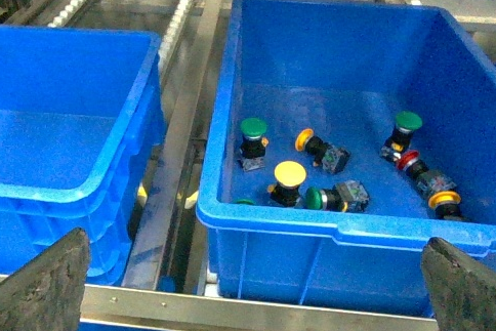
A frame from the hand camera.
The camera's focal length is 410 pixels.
To line the gripper up with the yellow button located at (x=290, y=174), it needs to move 0.089 m to the right.
Relative to the camera, the yellow button located at (x=290, y=174) sits at a depth of 0.532 m.
